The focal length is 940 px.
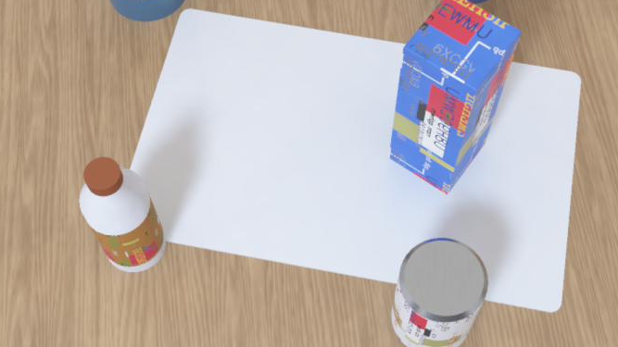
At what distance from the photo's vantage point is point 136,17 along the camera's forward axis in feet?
3.35

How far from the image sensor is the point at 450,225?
0.91 metres

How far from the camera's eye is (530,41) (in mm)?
1010

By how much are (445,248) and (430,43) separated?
17.1 centimetres

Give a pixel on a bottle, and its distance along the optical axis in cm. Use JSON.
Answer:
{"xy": [121, 216], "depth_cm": 79.7}

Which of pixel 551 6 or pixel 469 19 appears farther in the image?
pixel 551 6

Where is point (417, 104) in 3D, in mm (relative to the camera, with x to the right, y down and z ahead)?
(95, -61, 826)

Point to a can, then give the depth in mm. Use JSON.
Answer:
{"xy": [438, 295], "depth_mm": 768}

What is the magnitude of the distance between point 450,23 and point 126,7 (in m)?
0.39

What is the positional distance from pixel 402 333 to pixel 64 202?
357 mm

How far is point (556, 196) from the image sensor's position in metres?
0.93

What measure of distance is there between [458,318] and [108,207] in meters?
0.30

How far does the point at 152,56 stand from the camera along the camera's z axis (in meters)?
1.01

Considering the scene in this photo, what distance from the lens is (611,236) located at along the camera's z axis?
0.91m

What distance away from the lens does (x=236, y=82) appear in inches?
38.95

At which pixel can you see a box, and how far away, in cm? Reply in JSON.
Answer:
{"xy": [449, 90], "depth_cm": 77.4}

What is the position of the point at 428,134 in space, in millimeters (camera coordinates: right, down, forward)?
(109, -36, 856)

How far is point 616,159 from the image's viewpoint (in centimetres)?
94.5
